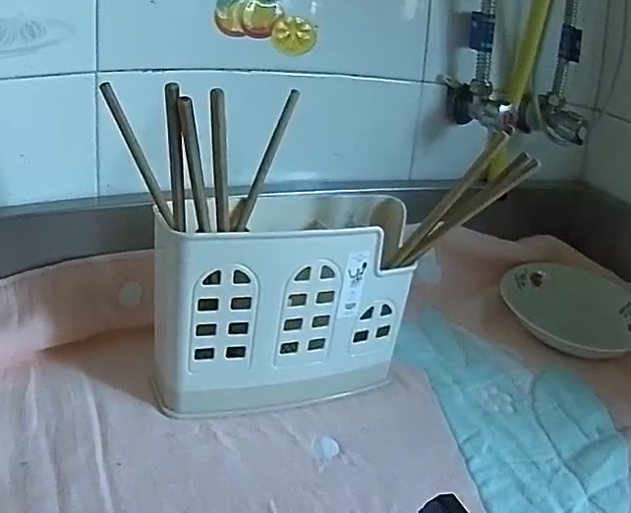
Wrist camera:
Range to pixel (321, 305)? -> About 42.4 cm from the camera.
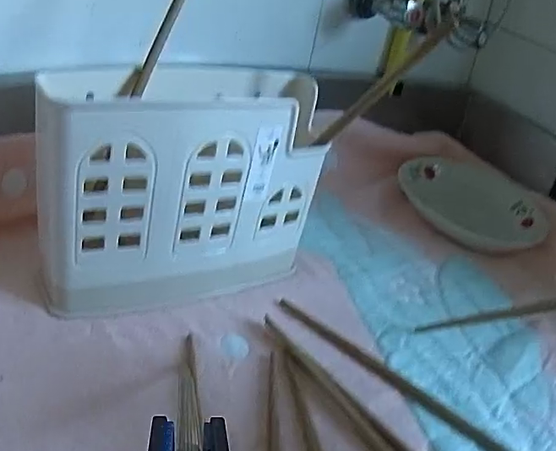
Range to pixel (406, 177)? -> About 58.5 cm from the camera.
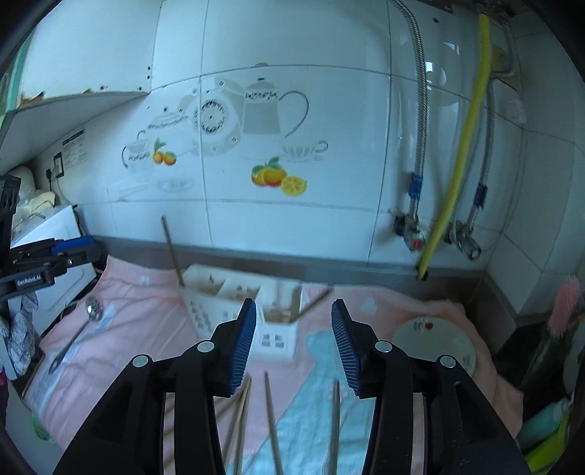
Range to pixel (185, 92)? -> About 31.0 cm from the camera.
